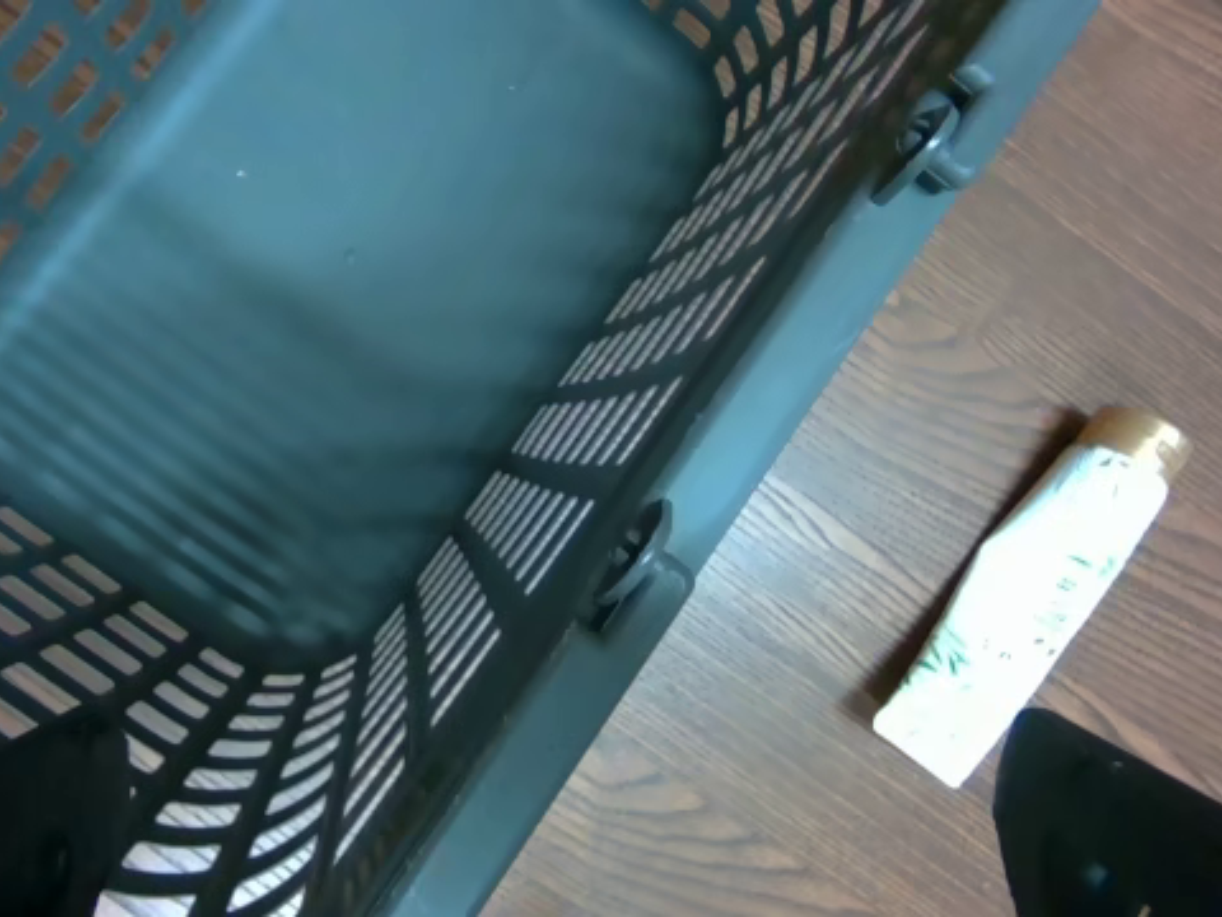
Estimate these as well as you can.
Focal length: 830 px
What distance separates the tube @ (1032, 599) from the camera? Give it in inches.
17
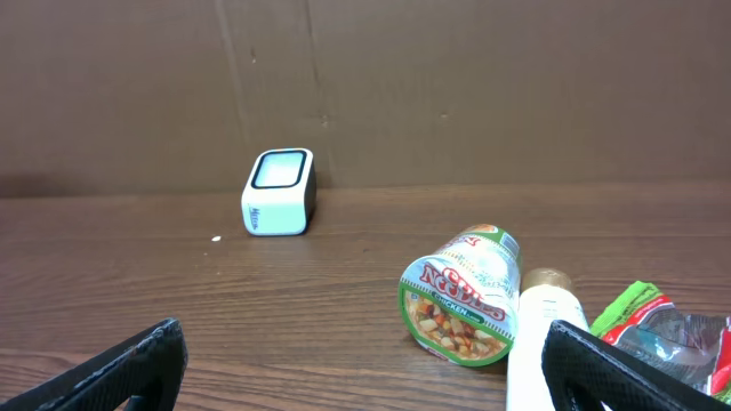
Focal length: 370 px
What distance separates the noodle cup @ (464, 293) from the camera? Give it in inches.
11
